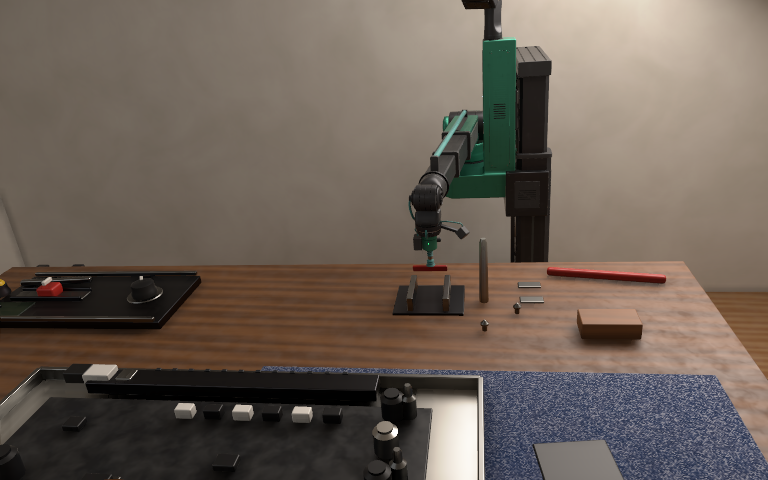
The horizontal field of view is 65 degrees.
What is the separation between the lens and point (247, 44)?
108.75 inches

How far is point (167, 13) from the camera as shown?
275.6 centimetres

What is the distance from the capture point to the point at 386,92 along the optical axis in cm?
276.3

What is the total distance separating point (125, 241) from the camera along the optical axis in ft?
10.802

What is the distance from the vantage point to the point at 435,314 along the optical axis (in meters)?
1.501

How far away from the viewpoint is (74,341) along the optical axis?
1525mm

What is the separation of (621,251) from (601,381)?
186.7cm

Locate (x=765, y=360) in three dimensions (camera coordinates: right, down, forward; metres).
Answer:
(1.537, 0.486, 2.417)

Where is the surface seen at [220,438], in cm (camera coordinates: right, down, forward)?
(-29.8, 36.2, 109.5)

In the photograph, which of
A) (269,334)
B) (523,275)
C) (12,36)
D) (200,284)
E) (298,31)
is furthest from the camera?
(12,36)

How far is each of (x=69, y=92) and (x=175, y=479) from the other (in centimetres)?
257.8

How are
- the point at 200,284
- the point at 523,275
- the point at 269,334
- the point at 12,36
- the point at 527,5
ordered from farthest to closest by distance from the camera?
the point at 12,36 → the point at 527,5 → the point at 200,284 → the point at 523,275 → the point at 269,334

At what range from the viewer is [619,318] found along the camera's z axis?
1352 millimetres

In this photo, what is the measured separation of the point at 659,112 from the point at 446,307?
1709 millimetres

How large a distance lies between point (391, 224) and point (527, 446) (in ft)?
6.657

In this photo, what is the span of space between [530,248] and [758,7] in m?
1.370

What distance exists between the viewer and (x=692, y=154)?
2685 millimetres

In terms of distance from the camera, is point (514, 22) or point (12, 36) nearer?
point (514, 22)

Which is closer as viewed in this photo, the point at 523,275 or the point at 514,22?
the point at 523,275

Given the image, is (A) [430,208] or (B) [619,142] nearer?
(A) [430,208]

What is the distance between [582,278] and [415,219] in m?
0.491

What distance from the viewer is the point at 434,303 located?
1.544 m

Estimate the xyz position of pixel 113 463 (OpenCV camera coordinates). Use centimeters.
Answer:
(-47.7, 39.4, 105.7)
